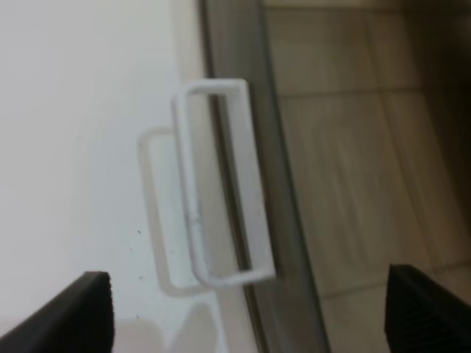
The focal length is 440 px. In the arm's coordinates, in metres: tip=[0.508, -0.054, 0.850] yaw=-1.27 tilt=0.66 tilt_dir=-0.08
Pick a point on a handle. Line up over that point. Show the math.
Handle: at (234, 88)
Where the gripper would land: (175, 284)
Error right in the image ≈ 0.021 m
Error up in the image ≈ 0.099 m
Image right, in the arm's axes = (cos(yaw), sin(yaw)) = (cos(-1.27), sin(-1.27)) = (0.296, -0.955)
Image up, in the arm's axes = (-sin(yaw), cos(yaw)) = (0.955, 0.296)
Move = error right · image right + error up · image up = 0.021 · (0.296, -0.955) + 0.099 · (0.955, 0.296) = (0.101, 0.009) m
Goal = tip + move = (0.508, -0.054) + (0.101, 0.009) = (0.609, -0.045) m
Distance to move = √(0.101² + 0.009²) = 0.101 m
Lined up before the move (within 0.02 m)? 0.101 ≥ 0.02, so no
